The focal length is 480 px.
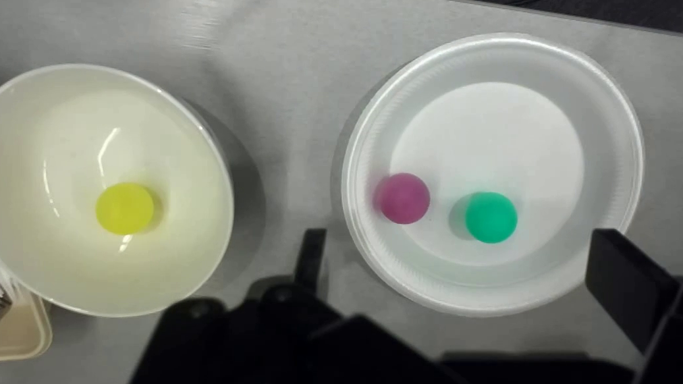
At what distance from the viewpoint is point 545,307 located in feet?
1.396

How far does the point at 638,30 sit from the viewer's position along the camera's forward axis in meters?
0.344

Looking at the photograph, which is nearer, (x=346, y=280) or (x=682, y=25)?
(x=346, y=280)

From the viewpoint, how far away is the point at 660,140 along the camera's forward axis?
370 millimetres

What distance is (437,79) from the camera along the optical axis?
35.0 cm

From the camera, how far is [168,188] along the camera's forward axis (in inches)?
15.32

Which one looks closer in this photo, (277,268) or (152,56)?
(152,56)

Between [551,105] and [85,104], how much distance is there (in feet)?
1.124

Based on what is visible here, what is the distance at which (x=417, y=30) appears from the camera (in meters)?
0.352

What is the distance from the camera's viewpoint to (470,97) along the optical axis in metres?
0.364

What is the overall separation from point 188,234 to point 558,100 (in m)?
0.301

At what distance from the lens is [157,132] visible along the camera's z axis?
0.368m

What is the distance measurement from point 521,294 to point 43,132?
15.25 inches

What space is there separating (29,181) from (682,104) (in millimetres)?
493

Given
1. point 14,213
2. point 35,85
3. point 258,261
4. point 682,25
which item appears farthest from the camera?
point 682,25

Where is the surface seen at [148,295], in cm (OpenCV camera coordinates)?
(-14.0, 7.5, 36.0)

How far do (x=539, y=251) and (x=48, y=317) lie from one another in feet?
1.335

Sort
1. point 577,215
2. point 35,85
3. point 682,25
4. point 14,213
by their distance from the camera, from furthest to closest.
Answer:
point 682,25 → point 577,215 → point 14,213 → point 35,85

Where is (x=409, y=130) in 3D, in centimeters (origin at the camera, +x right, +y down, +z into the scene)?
(5.3, -4.9, 37.5)

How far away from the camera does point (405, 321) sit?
17.13 inches

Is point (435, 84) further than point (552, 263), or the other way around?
point (552, 263)

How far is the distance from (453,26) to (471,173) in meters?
0.115

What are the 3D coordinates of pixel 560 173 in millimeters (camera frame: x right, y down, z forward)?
(175, -15, 379)
